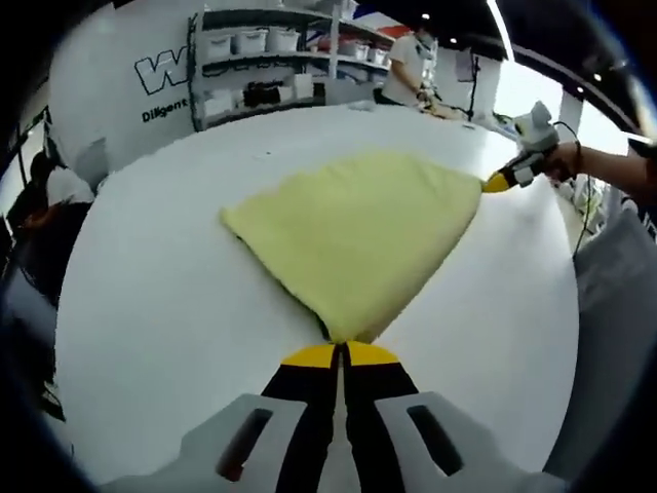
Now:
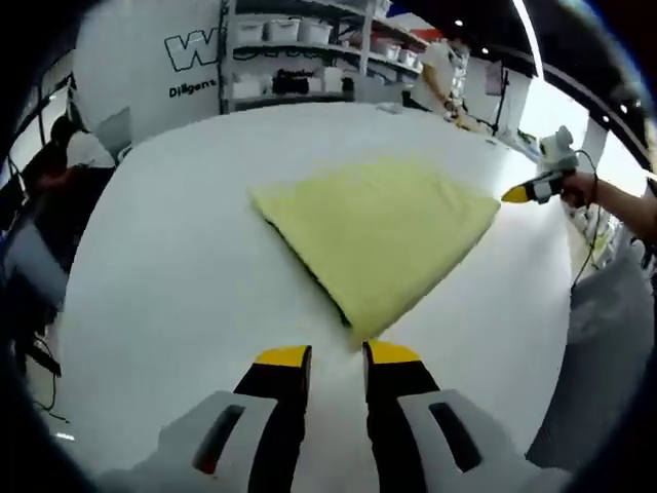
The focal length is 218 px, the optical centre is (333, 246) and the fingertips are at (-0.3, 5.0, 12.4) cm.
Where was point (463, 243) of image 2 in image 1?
[452, 229]
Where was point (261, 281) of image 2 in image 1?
[233, 301]
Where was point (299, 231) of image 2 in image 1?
[268, 242]
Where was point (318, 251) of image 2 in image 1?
[289, 259]
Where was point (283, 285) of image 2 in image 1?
[258, 299]
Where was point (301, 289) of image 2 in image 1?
[277, 301]
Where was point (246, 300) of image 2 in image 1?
[220, 323]
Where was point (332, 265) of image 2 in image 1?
[304, 272]
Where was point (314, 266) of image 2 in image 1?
[284, 276]
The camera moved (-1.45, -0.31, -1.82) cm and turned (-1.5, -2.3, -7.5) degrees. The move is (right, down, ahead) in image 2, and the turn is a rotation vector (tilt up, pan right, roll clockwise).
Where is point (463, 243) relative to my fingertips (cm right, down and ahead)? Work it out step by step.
Same point in image 1: (452, 229)
Lens distortion: too large to triangulate
Estimated depth ≈ 24.1 cm
Right of the camera ≈ 16.5 cm
Down from the camera ≈ -0.3 cm
From the fingertips = (right, down, depth) - fingertips = (16.5, -0.3, 24.1) - (-0.3, 5.0, 12.4) = (16.8, -5.3, 11.7) cm
If I closed now, would that point be between the fingertips? no
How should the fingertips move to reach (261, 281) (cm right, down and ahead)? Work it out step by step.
Same point in image 1: (233, 301)
Lens distortion: too large to triangulate
Estimated depth ≈ 18.1 cm
Right of the camera ≈ -6.3 cm
Down from the camera ≈ 3.1 cm
From the fingertips = (right, down, depth) - fingertips = (-6.3, 3.1, 18.1) - (-0.3, 5.0, 12.4) = (-6.0, -1.9, 5.7) cm
If I closed now, would that point be between the fingertips? no
